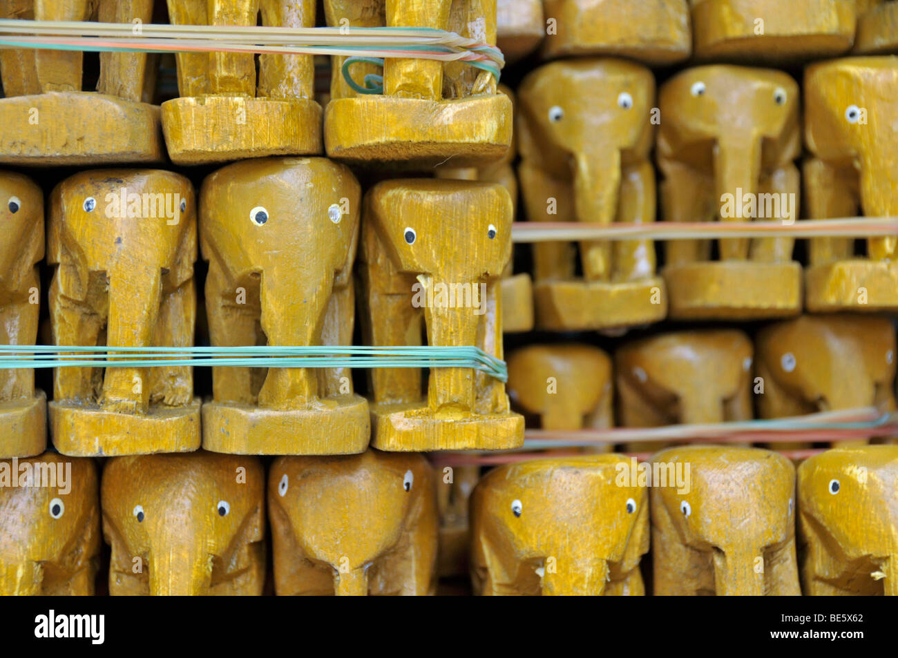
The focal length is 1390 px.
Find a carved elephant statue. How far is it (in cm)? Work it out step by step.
Location: (280, 304)
Edge pixels: (278, 158), (286, 451)
Apparent size = √((286 - 278)² + (451 - 158)²) = 293 px
Actual size ≈ 10.0 cm
Distance from the camera = focal length · actual size / apparent size = 1390 · 10.0 / 293 = 47.4 cm
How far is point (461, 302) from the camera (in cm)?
47.9
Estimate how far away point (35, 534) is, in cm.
47.5
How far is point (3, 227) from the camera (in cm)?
47.2
